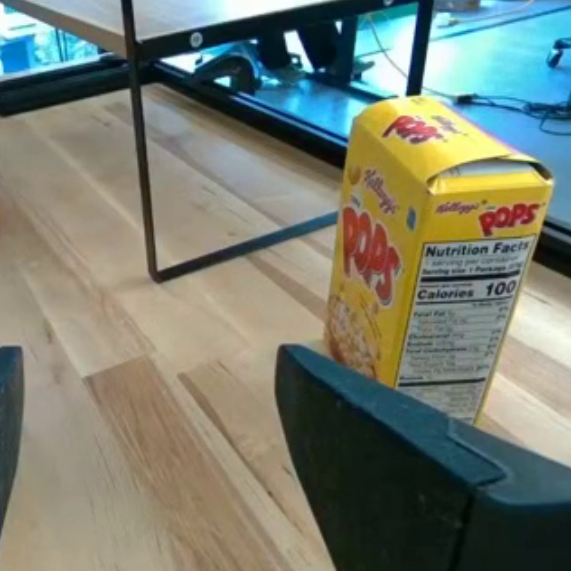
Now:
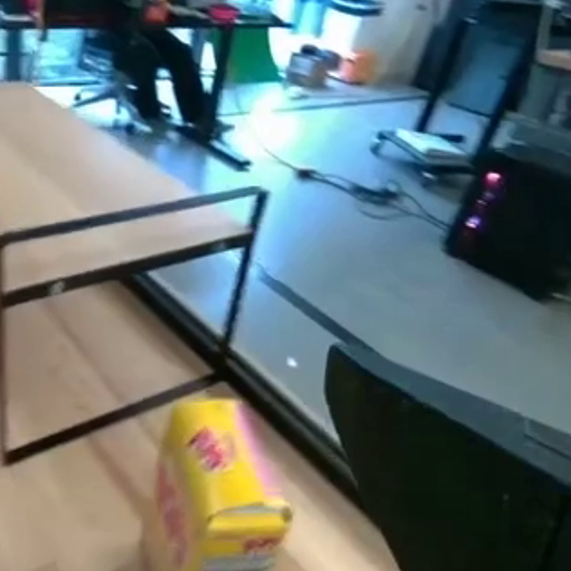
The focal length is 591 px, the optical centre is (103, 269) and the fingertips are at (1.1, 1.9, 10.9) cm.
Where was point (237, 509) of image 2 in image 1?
[468, 166]
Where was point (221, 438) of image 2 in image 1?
[429, 119]
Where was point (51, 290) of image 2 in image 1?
[191, 40]
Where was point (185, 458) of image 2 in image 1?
[382, 147]
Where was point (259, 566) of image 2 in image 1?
[505, 266]
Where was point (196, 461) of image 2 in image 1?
[397, 142]
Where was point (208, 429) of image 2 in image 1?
[408, 116]
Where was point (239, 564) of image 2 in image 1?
[476, 260]
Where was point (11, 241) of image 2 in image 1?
out of view
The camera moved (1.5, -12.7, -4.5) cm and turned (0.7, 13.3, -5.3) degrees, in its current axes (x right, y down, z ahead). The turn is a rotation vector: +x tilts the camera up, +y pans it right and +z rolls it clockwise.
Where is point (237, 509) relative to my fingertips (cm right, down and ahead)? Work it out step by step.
Same point in image 1: (468, 166)
Lens distortion: small
Corrected for the turn = (468, 166) rotated by (-0.7, -13.3, 5.3) degrees = (306, 208)
Disparity in y = 208 - 509 = -301 px
Pixels from centre = 208 - 269 = -61 px
Depth = (focal length * move down - pixels from centre * move ahead) / disparity = (591 * (-12.7) - (-61) * (-4.5)) / (-301) = (-7505.7 - 274.5) / (-301) = -7780.2 / (-301) = 25.8 cm
Right of the camera = (x - centre x) * depth / focal length = (237 - 103) * 25.8 / 591 = 5.8 cm
Down from the camera = (y - centre y) * depth / focal length = (509 - 269) * 25.8 / 591 = 10.5 cm
Offset = (right, down, depth) - fingertips = (5.8, 10.5, 25.8) - (1.1, 1.9, 10.9) = (4.7, 8.6, 14.9) cm
Is that point where the fingertips would close? no
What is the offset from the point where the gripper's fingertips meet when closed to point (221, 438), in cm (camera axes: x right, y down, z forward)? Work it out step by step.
Same point in image 1: (429, 119)
Lens distortion: small
Corrected for the turn = (429, 119) rotated by (-0.7, -13.3, 5.3) degrees = (278, 162)
Disparity in y = 162 - 438 = -276 px
Pixels from centre = 162 - 269 = -107 px
Depth = (focal length * move down - pixels from centre * move ahead) / disparity = (591 * (-12.7) - (-107) * (-4.5)) / (-276) = (-7505.7 - 481.5) / (-276) = -7987.2 / (-276) = 28.9 cm
Right of the camera = (x - centre x) * depth / focal length = (221 - 103) * 28.9 / 591 = 5.8 cm
Down from the camera = (y - centre y) * depth / focal length = (438 - 269) * 28.9 / 591 = 8.3 cm
Offset = (right, down, depth) - fingertips = (5.8, 8.3, 28.9) - (1.1, 1.9, 10.9) = (4.7, 6.4, 18.0) cm
Is that point where the fingertips would close? no
